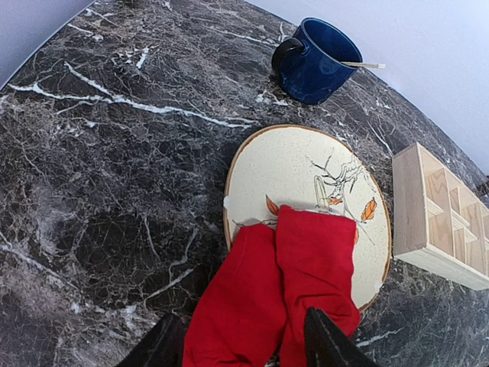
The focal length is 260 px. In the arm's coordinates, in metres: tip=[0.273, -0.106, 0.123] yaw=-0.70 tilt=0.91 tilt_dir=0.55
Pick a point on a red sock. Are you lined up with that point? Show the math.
Red sock: at (315, 241)
Spot straight below the gripper: (187, 308)
Gap right in the image ≈ 0.105 m
Gap up in the image ≈ 0.056 m
Image right, in the arm's axes = (cos(yaw), sin(yaw)) = (cos(-0.70), sin(-0.70)) = (0.765, -0.644)
Image up, in the arm's axes = (-sin(yaw), cos(yaw)) = (0.644, 0.765)
Move = gap right × image right + gap up × image up = 0.105 × (0.765, -0.644) + 0.056 × (0.644, 0.765) = (0.116, -0.025) m
Goal = tip + move = (0.273, -0.106) + (0.116, -0.025) = (0.389, -0.131) m
Distance to move = √(0.116² + (-0.025)²) = 0.119 m
Lined up (within 0.02 m)? 0.119 ≥ 0.02, so no
